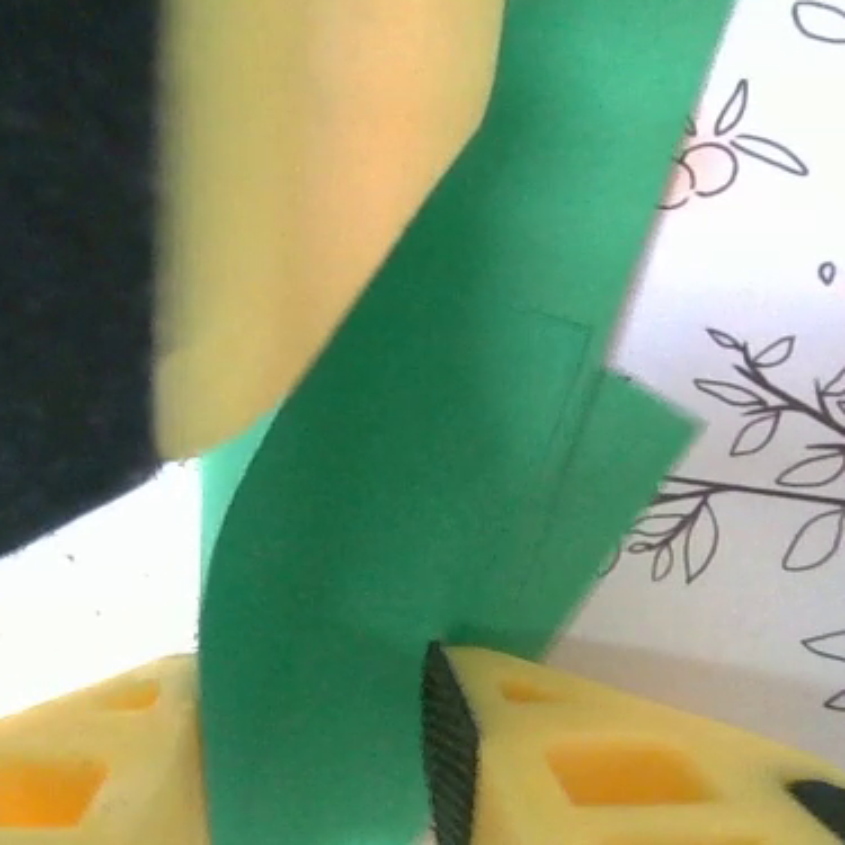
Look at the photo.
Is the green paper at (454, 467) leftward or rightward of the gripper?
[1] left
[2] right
2
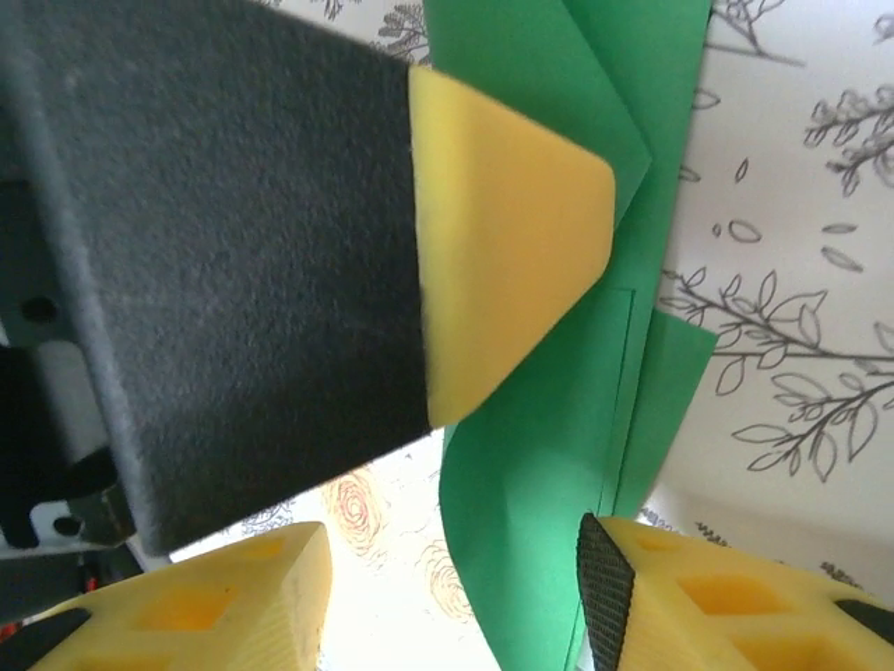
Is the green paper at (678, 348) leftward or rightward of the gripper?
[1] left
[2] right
2
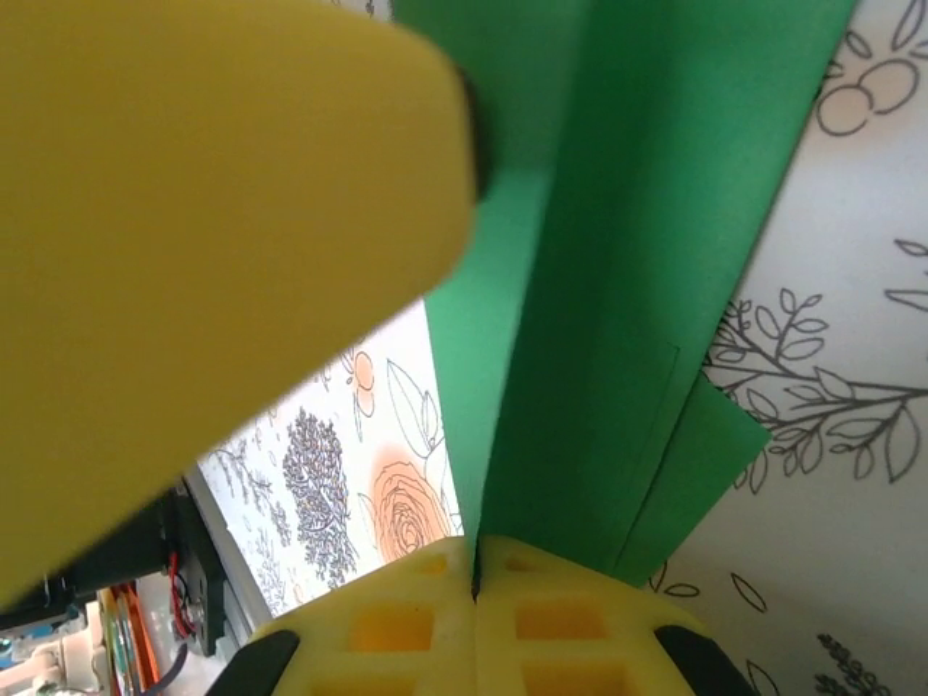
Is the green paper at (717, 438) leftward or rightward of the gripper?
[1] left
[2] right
2
